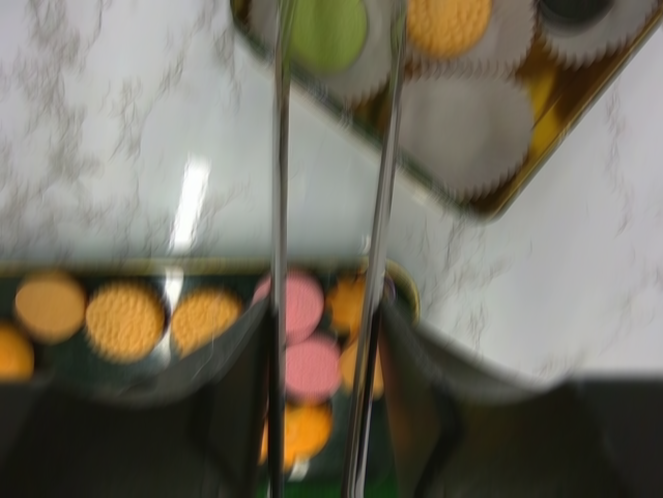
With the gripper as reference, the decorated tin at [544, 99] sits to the right.
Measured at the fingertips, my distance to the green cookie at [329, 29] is 6.4 inches.
